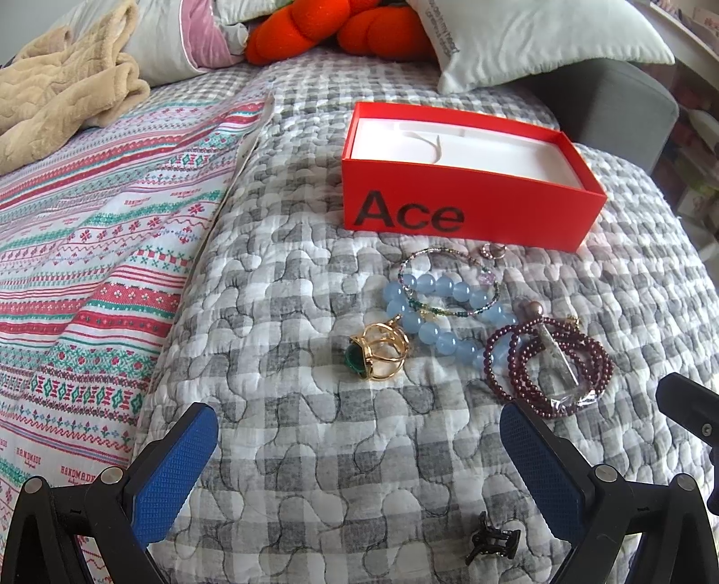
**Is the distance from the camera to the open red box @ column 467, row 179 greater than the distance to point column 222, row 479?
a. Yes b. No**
a

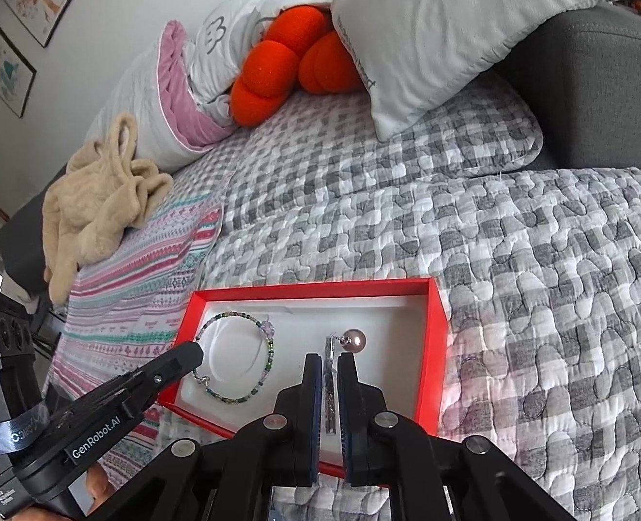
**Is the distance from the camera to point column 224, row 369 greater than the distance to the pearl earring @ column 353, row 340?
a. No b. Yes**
b

